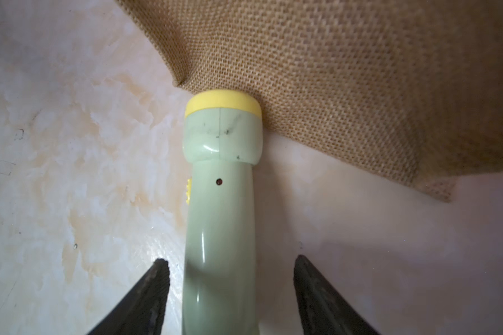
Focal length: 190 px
Question: Splitting the image down the middle and listing items per half, on which half's list, right or left, does the tote bag near (332, 73) not appear? Format: JSON
Answer: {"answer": "left"}

Question: For the quickest grab of the tote bag near (332, 73), should the gripper parked at the right or left edge of the picture be used? Format: JSON
Answer: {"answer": "right"}

